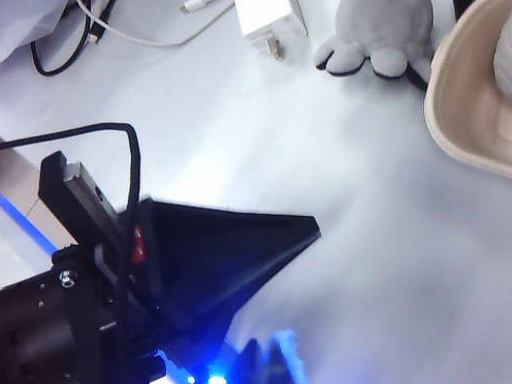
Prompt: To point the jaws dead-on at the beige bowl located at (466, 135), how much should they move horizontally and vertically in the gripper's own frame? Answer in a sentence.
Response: The alignment correction needed for the beige bowl located at (466, 135) in gripper coordinates is 0.101 m to the right and 0.054 m down.

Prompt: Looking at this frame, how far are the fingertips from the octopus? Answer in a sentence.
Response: Distance from the claw tips to the octopus is estimated at 0.218 m.

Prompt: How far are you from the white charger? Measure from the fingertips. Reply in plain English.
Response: Straight-line range from the fingertips to the white charger: 0.303 m.

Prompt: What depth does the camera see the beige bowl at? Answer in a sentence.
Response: In this image, the depth of the beige bowl is roughly 0.284 m.

